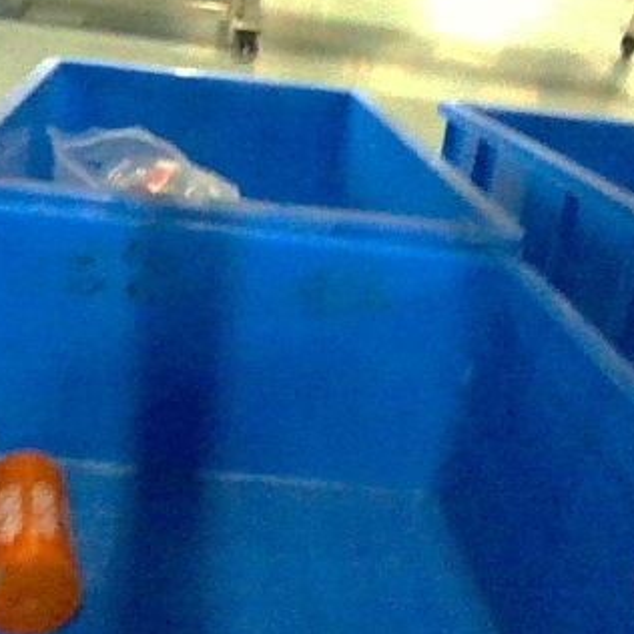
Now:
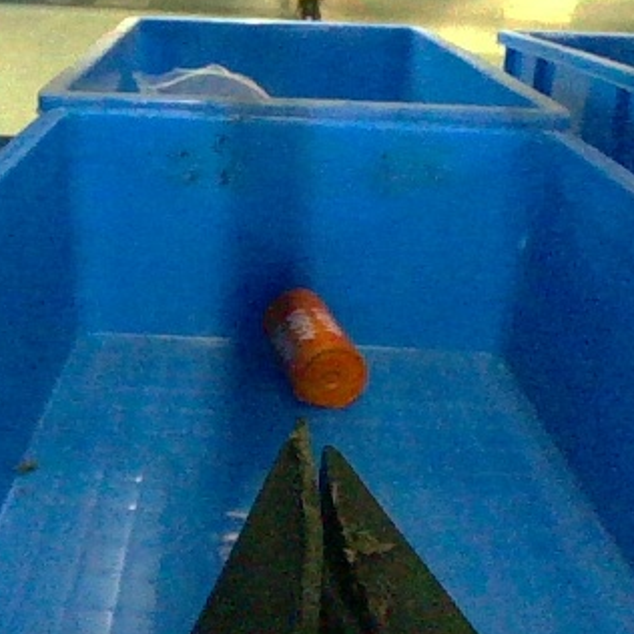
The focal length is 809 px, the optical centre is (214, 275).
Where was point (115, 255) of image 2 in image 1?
[2, 370]
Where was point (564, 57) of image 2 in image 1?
[510, 145]
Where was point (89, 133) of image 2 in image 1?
out of view
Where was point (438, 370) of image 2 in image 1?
[366, 513]
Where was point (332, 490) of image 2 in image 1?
on the gripper
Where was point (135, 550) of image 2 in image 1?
out of view
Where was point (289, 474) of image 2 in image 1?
on the gripper
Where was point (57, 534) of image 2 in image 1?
out of view
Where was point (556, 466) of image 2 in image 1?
out of view
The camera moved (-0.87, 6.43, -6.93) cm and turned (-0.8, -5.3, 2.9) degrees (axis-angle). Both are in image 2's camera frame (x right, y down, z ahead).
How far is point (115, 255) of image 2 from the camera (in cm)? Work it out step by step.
Match in image 1: (2, 370)
Lens distortion: small
With the camera's turn undone = (2, 370) rotated by (0.8, 5.3, -2.9) degrees = (85, 365)
Disparity in y = 365 - 255 = 110 px
Pixels from centre = 365 - 275 = 90 px
Depth = (focal length * move down - pixels from centre * move ahead) / disparity = (809 * 6.43 - 90 * (-6.93)) / 110 = (5201.87 - (-623.7)) / 110 = 5825.57 / 110 = 53.0 cm
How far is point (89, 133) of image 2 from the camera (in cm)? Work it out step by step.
Match in image 1: out of view, so can't triangulate
Estimated depth ≈ 50.3 cm
